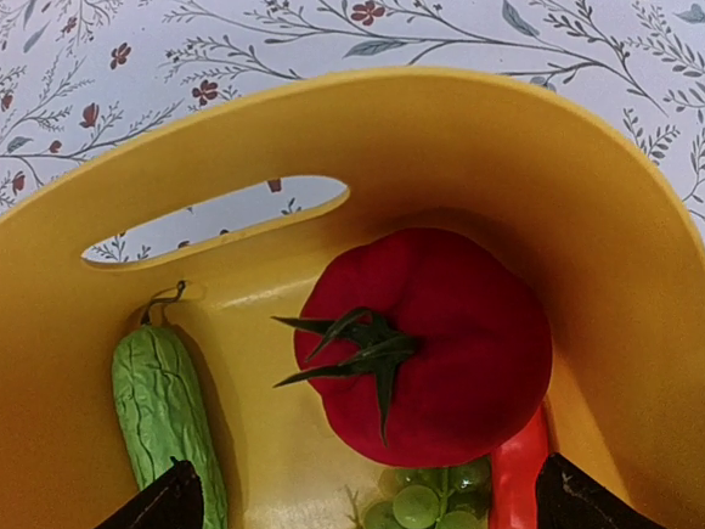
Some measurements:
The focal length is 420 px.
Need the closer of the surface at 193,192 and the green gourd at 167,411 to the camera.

The surface at 193,192.

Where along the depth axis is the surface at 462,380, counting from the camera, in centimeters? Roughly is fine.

~10 centimeters.

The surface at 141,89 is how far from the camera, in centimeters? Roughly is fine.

~20 centimeters.

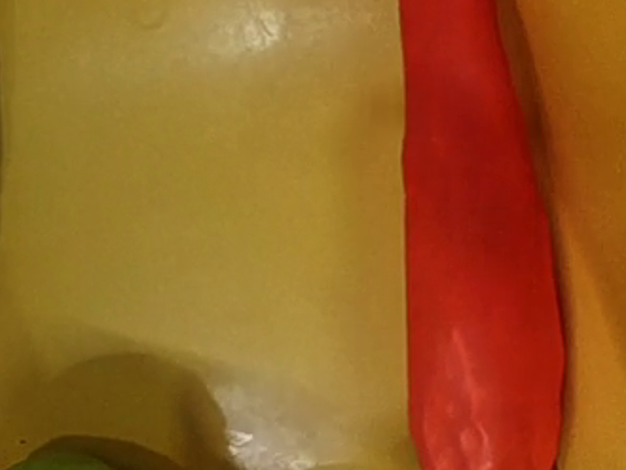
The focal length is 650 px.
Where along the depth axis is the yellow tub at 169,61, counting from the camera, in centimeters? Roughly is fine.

~17 centimeters.

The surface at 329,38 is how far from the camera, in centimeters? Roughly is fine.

~17 centimeters.

